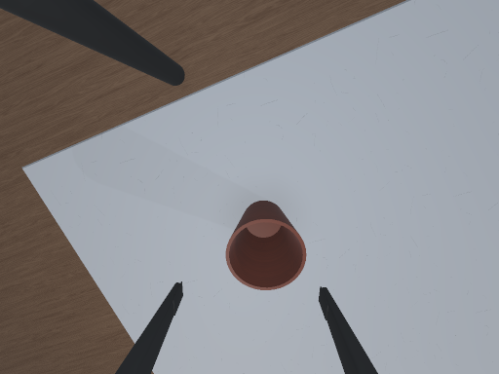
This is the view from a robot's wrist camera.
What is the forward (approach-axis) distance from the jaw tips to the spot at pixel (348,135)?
5.2 inches forward.
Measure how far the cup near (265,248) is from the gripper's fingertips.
That's about 4.4 inches.
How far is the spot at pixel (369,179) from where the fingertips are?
approx 7.5 inches
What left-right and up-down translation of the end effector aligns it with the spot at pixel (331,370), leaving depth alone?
Shift 4.6 inches to the right and 9.6 inches down.
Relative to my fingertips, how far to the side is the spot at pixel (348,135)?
It's 4.0 inches to the right.
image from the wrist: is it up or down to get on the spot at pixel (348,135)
Up in the wrist-cam view.
